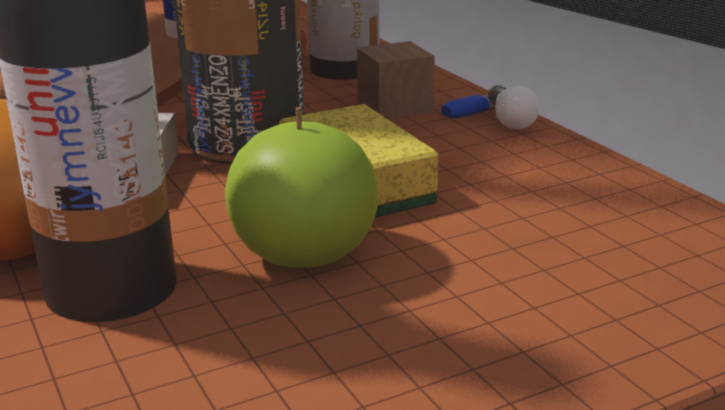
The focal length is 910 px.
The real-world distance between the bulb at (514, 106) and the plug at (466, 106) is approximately 44 millimeters.
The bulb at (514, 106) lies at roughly 587 millimeters from the camera.
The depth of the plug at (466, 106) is 621 millimeters.
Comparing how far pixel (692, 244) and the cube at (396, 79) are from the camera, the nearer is pixel (692, 244).
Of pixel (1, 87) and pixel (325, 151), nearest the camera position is pixel (325, 151).
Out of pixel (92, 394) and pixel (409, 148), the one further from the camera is pixel (409, 148).
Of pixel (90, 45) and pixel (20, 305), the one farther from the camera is pixel (20, 305).
